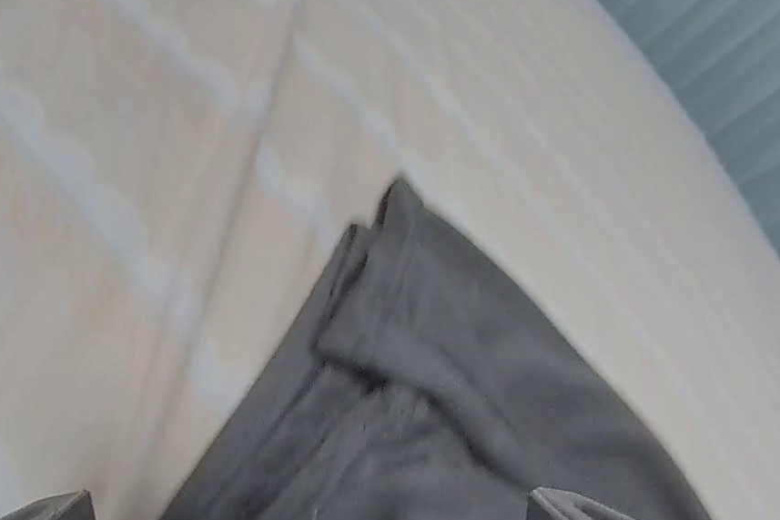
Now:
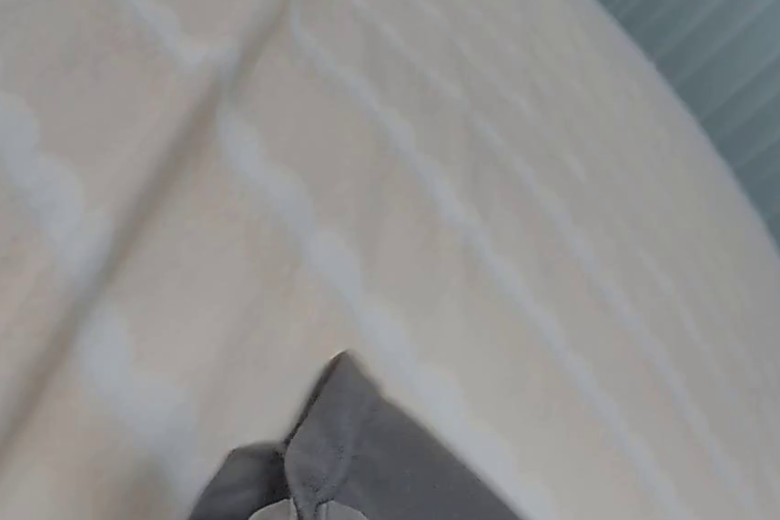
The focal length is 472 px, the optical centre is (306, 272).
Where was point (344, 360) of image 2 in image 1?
[400, 179]
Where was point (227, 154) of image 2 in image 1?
[304, 59]
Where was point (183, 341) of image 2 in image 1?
[309, 163]
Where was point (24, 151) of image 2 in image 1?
[186, 53]
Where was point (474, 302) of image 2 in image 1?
[466, 157]
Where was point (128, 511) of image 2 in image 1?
[303, 251]
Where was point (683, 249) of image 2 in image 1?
[619, 143]
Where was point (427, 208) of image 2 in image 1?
[427, 97]
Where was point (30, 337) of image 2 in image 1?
[230, 155]
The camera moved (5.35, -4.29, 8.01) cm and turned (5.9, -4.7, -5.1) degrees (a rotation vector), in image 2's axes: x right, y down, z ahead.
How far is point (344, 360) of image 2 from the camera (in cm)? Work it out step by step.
Match in image 1: (400, 179)
Lens distortion: small
Corrected for the turn = (400, 179) rotated by (-5.9, 4.7, 5.1) degrees = (445, 238)
Shift in y = 238 − 360 = -122 px
Pixels from centre = 238 − 272 = -34 px
Depth = (focal length × move down − pixels from centre × move ahead) / shift = (472 × (-4.29) − (-34) × 8.01) / (-122) = (-2024.88 − (-272.34)) / (-122) = -1752.54 / (-122) = 14.4 cm
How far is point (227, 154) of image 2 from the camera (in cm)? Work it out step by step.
Match in image 1: (304, 59)
Lens distortion: too large to triangulate
Estimated depth ≈ 15.6 cm
